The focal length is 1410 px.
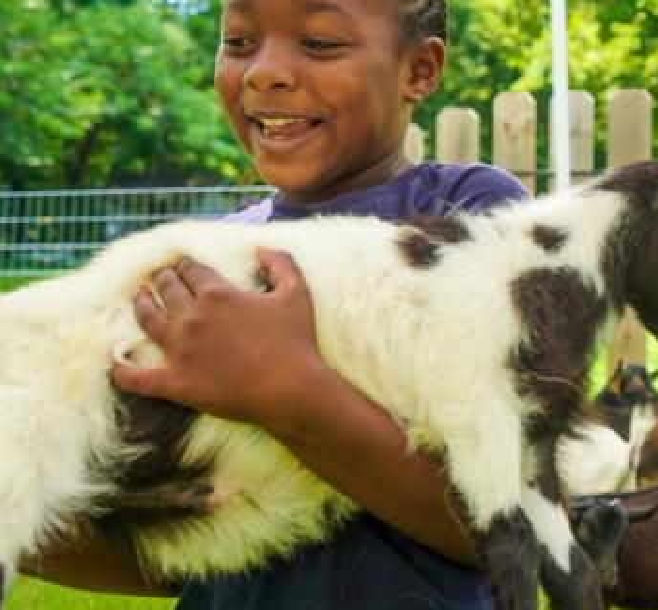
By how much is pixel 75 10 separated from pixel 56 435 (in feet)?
87.3

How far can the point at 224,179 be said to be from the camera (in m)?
29.3

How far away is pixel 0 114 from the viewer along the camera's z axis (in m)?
24.7

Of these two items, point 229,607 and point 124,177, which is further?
point 124,177

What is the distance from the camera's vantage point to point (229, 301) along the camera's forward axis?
187 centimetres

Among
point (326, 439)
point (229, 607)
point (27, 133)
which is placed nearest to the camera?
point (326, 439)

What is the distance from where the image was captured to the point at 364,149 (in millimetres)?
2269

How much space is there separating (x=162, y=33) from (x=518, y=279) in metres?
26.3

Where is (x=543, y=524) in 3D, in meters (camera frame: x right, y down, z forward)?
(0.30, 0.30, 1.97)

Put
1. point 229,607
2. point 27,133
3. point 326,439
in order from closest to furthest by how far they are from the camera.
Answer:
1. point 326,439
2. point 229,607
3. point 27,133

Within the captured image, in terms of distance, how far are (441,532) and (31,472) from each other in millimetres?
581

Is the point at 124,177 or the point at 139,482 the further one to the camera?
the point at 124,177

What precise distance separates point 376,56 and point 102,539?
0.85 m

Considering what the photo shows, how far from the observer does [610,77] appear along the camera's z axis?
2675 centimetres

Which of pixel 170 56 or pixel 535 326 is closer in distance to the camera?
pixel 535 326

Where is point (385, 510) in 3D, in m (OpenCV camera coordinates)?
(0.08, 0.28, 1.95)

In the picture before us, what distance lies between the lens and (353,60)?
2.17 meters

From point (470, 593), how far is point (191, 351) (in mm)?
611

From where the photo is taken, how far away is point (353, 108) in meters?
2.18

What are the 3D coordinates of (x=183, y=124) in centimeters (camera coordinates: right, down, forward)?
(-286, -355, 2747)

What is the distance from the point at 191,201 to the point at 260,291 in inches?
575

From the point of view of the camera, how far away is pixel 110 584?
2294mm

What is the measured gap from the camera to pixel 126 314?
1.92 metres
